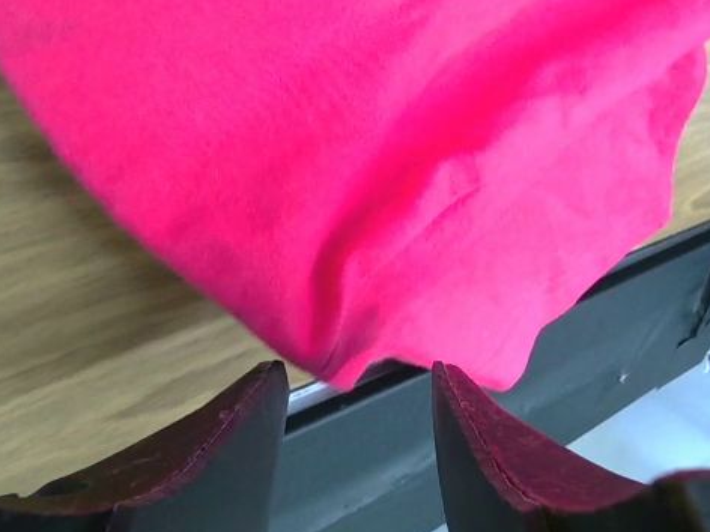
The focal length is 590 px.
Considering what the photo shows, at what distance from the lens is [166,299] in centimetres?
15.5

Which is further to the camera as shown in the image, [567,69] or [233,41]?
[567,69]

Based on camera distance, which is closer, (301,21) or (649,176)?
(301,21)

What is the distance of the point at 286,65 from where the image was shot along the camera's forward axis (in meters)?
0.14

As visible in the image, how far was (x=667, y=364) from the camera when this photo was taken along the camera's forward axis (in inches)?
15.97

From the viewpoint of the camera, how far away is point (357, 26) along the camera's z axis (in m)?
0.14

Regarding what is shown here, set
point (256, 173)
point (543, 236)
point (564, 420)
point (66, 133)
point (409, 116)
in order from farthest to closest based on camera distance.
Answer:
point (564, 420), point (543, 236), point (409, 116), point (256, 173), point (66, 133)

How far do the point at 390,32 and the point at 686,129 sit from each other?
186 millimetres

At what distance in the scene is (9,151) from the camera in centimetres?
11.9

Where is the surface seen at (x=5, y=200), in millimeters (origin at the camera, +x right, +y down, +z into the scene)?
(-71, -13, 123)

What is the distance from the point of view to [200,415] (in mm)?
105

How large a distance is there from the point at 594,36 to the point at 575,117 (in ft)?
0.08

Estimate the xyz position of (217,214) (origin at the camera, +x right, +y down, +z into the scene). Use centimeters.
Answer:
(-3.1, -1.1, 13.5)

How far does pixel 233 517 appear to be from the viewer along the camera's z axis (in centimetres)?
10.0

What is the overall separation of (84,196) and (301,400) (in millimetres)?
108

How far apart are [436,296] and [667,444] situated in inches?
16.77

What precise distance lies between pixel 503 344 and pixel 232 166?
15.1cm

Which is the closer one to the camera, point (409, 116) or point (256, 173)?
point (256, 173)

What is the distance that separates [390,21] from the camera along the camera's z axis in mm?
148

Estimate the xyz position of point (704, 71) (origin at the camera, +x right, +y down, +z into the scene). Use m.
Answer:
(0.140, -0.078, 0.233)

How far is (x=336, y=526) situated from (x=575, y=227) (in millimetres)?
167

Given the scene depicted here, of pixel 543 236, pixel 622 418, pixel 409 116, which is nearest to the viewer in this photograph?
pixel 409 116

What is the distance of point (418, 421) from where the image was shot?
10.04 inches
